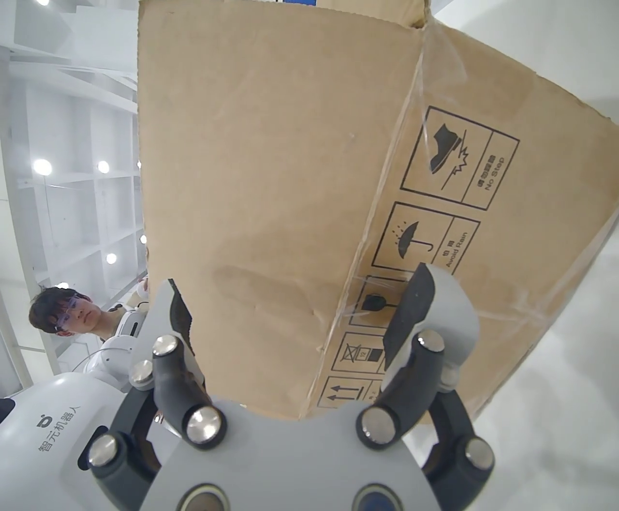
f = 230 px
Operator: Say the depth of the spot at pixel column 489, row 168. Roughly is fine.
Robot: 10 centimeters
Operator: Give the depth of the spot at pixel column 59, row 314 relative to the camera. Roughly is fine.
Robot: 81 centimeters
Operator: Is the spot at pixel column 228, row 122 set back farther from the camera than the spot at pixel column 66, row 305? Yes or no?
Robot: no
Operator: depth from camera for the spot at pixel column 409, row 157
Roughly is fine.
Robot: 10 centimeters
